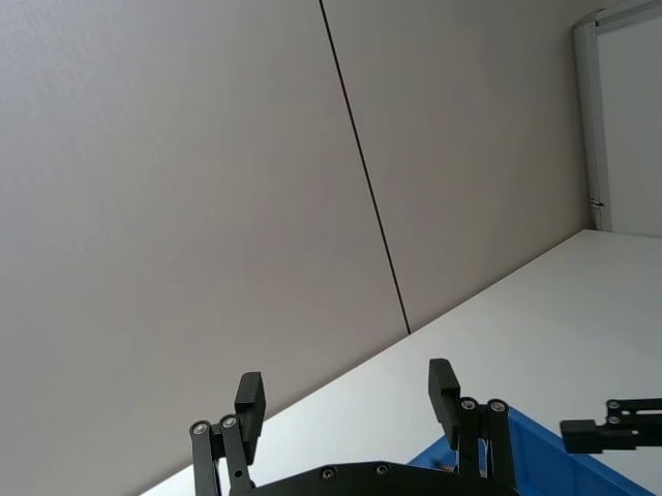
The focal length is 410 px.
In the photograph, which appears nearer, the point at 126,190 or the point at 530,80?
the point at 126,190

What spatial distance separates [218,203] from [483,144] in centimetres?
40.2

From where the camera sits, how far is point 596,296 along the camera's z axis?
556 millimetres

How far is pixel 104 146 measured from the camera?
1.271ft

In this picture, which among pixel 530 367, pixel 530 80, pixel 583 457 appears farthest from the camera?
pixel 530 80

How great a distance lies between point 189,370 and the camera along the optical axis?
448mm

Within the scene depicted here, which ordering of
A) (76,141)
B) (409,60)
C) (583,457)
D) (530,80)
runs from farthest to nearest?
(530,80) > (409,60) > (76,141) > (583,457)

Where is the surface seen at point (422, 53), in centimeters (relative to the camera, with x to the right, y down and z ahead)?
(12.0, -25.2, 54.1)

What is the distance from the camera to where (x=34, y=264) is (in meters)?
0.365

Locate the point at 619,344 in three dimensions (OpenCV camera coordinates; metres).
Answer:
(0.327, 0.117, 0.460)

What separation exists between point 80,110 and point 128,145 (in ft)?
0.163

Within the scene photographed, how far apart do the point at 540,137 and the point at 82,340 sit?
2.270 feet

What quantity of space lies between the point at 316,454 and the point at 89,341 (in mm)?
258

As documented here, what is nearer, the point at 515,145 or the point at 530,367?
the point at 530,367

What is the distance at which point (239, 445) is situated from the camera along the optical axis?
0.135 m

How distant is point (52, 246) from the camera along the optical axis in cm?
37.1

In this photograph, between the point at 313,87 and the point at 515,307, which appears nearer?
the point at 313,87

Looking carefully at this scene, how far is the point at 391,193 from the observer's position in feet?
1.810

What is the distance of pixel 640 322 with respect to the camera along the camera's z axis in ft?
1.582

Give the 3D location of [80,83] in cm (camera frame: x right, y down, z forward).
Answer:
(-23.4, -14.7, 37.3)

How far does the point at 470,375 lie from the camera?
18.93 inches

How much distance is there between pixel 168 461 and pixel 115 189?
0.987 ft

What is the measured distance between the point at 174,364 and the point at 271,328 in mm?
115
